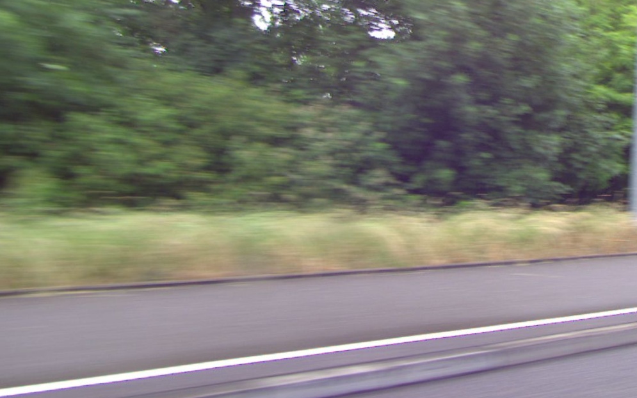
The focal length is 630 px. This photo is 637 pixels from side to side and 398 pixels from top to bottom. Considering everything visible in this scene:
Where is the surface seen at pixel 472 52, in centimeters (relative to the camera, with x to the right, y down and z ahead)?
(272, -250, 1085)

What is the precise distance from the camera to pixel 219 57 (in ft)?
59.0

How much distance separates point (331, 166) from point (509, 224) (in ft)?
12.2

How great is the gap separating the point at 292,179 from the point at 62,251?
185 inches

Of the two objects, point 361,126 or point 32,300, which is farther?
point 361,126

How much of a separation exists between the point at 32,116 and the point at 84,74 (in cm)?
102

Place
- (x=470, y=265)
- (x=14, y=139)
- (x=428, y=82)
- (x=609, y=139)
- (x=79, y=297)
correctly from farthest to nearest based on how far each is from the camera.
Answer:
(x=609, y=139)
(x=428, y=82)
(x=14, y=139)
(x=470, y=265)
(x=79, y=297)

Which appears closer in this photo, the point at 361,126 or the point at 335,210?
the point at 335,210

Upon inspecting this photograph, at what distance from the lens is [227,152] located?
1081 cm

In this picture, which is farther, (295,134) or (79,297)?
(295,134)

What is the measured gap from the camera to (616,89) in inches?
581

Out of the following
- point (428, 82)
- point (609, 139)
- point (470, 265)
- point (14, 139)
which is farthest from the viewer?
point (609, 139)

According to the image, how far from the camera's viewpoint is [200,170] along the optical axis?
10696mm

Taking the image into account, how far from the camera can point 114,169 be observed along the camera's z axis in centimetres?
946

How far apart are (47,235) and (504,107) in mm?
7947

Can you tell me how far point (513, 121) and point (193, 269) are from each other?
7853 mm

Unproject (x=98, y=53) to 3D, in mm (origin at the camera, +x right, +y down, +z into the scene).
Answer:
(-3503, -2289, 11144)

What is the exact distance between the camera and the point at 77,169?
30.3 feet

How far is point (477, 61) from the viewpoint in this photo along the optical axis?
1148 centimetres

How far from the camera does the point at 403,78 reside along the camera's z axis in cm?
1108

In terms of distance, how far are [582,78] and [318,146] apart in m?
6.78

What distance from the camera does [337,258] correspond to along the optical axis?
8.21m

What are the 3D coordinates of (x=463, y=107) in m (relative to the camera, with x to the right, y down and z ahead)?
(2.58, -1.57, 10.93)
